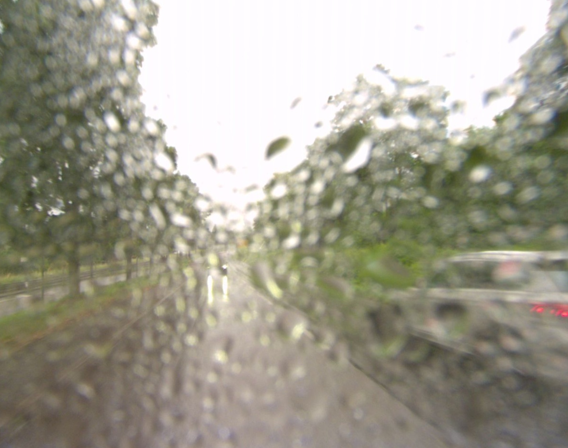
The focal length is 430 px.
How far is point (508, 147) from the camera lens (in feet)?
77.2

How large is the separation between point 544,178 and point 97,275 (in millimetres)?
33257

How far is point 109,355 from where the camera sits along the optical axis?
700 cm

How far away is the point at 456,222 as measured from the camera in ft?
82.0

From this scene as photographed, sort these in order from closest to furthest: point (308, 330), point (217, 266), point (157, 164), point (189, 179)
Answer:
1. point (308, 330)
2. point (157, 164)
3. point (217, 266)
4. point (189, 179)

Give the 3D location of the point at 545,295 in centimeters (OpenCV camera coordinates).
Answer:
(236, 69, 437)

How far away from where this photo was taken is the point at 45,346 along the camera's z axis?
7.36 m

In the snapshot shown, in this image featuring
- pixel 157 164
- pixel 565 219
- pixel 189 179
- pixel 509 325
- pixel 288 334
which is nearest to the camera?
pixel 509 325

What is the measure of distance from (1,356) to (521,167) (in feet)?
81.3

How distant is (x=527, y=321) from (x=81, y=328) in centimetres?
858

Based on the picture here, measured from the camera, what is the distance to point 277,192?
250 ft

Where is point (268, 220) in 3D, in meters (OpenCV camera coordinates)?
(-3.60, -0.40, 80.07)

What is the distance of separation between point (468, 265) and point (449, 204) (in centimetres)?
1341

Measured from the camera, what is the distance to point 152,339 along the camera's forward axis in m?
8.58

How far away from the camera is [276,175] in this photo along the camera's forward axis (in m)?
80.6

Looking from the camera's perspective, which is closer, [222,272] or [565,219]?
[565,219]

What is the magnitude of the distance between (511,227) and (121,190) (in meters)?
18.3

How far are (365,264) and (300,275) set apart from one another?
8837mm

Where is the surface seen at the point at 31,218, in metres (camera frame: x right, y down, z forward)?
(-8.34, -0.21, 13.17)

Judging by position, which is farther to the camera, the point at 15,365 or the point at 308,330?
the point at 308,330

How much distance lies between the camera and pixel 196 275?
119 feet

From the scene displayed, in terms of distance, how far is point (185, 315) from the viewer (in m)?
12.4

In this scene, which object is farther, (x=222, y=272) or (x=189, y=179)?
(x=189, y=179)
